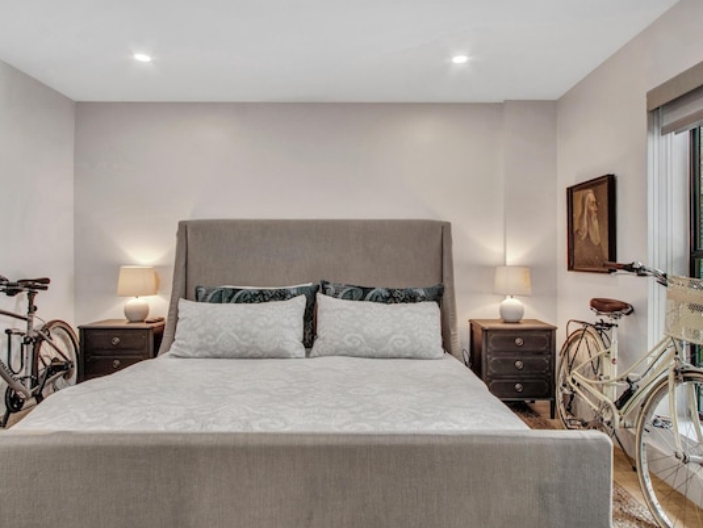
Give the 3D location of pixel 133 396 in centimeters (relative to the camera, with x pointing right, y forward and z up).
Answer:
(-95, 200, -58)

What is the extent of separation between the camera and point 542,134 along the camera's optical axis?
3.77 metres

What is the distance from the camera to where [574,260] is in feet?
11.2

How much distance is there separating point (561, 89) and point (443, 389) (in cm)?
271

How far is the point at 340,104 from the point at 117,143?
190 centimetres

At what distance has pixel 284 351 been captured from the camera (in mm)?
2810

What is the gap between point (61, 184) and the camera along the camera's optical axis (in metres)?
3.75

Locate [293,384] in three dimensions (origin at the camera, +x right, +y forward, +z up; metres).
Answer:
(-0.28, 2.21, -0.59)

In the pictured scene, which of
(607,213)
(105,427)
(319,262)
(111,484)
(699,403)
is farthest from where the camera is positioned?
(319,262)

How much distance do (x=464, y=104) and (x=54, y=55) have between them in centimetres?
298

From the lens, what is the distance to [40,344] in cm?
330

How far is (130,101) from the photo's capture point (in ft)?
12.7

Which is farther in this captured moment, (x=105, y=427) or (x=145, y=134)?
(x=145, y=134)

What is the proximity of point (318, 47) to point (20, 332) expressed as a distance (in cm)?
277

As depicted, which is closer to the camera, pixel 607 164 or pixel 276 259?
pixel 607 164

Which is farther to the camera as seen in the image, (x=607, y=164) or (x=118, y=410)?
(x=607, y=164)

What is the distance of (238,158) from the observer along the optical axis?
12.7ft

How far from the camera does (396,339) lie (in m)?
2.79

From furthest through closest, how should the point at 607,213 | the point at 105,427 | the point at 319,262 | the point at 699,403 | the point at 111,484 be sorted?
the point at 319,262 > the point at 607,213 > the point at 699,403 > the point at 105,427 > the point at 111,484

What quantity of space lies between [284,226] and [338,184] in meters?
0.60

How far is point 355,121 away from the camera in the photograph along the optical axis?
12.6 ft

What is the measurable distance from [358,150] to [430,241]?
0.99 meters

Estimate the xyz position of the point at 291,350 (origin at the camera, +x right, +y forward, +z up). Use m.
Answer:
(-0.37, 2.83, -0.54)
